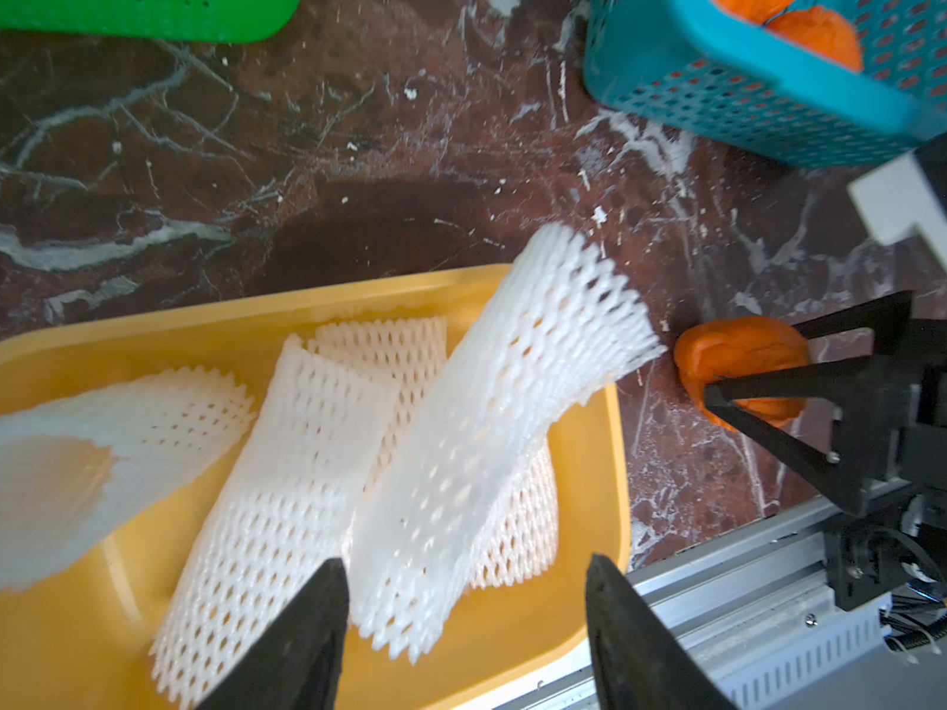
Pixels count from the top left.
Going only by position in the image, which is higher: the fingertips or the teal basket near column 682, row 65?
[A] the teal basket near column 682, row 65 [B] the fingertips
[A]
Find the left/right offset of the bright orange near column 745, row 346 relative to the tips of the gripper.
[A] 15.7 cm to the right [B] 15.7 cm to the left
[A]
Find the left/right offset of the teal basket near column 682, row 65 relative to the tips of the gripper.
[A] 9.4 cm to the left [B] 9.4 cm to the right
[B]
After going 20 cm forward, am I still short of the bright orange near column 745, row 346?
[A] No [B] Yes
[A]
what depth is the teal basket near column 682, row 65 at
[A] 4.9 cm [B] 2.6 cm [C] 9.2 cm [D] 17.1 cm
[D]
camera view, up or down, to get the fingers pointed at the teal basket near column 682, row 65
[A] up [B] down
[A]
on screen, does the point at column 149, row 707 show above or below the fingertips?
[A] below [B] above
[A]
